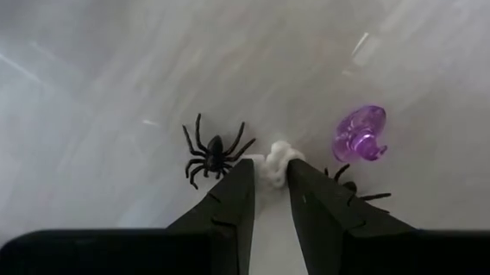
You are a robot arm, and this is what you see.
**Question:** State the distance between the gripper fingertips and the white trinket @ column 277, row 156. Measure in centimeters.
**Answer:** 0.9

